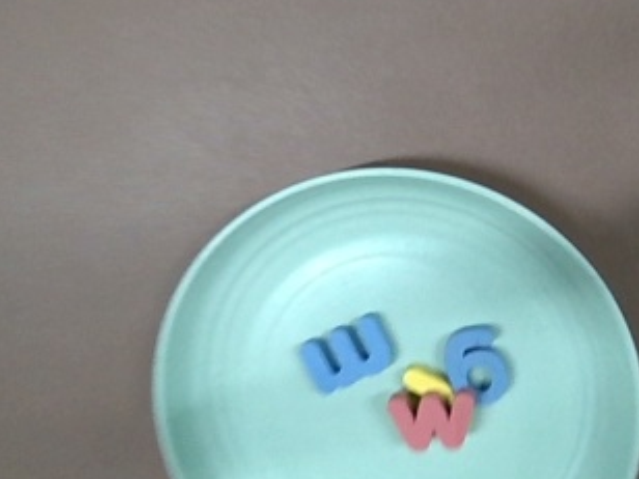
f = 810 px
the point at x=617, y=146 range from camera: 0.308 m.
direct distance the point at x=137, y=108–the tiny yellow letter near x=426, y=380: 0.169 m.
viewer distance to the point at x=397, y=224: 0.325 m.
